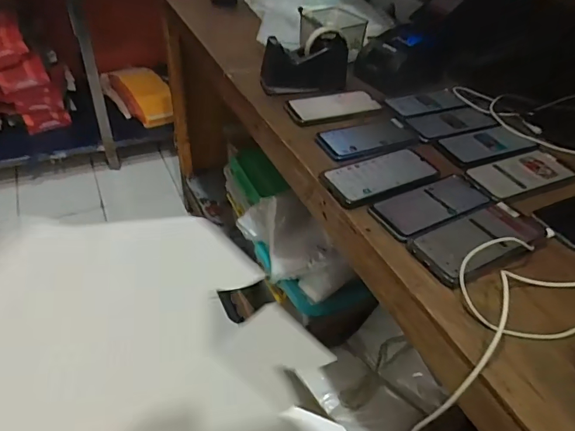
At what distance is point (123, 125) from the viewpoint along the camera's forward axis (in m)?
1.87

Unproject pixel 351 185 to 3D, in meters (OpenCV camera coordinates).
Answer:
(0.088, -0.042, 0.604)

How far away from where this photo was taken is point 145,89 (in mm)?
2019

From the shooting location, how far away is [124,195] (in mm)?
1840

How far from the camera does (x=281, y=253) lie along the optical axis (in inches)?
37.02

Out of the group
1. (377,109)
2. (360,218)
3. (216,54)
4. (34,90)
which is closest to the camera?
(360,218)

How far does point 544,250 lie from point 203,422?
1.484 feet

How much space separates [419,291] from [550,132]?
455 millimetres

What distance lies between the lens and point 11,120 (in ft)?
5.93

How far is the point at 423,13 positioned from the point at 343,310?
2.201 feet

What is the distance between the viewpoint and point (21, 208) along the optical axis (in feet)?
5.67

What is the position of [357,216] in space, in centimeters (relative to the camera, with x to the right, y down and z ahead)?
(9.1, 0.2, 56.4)

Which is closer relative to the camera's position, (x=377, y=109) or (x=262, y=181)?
(x=377, y=109)

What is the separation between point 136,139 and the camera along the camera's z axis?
1.85 m

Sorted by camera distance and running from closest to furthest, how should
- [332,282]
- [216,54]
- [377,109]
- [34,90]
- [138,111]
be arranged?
[377,109], [332,282], [216,54], [34,90], [138,111]

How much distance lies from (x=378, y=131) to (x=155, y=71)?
169.7cm

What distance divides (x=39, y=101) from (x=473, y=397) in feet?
6.00

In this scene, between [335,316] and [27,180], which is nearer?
[335,316]

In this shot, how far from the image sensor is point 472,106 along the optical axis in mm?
778

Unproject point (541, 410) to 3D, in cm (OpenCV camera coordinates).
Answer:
(22.6, 17.3, 38.8)

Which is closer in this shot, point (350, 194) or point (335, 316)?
point (350, 194)

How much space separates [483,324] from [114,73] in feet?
6.69

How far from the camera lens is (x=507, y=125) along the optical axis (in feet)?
2.51
